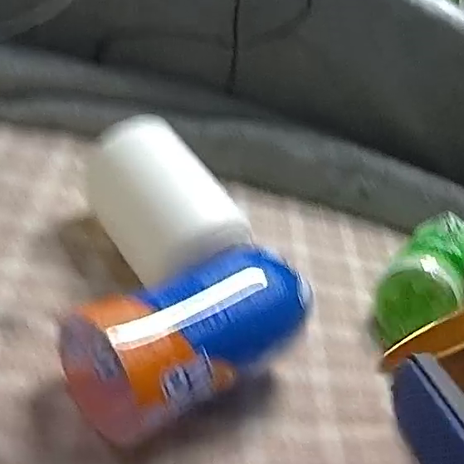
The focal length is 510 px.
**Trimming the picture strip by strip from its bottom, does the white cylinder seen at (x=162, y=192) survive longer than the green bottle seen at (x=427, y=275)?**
yes

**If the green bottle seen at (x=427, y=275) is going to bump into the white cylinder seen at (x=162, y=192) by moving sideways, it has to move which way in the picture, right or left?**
left

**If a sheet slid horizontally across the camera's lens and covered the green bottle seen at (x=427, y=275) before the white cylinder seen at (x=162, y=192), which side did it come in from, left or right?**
right

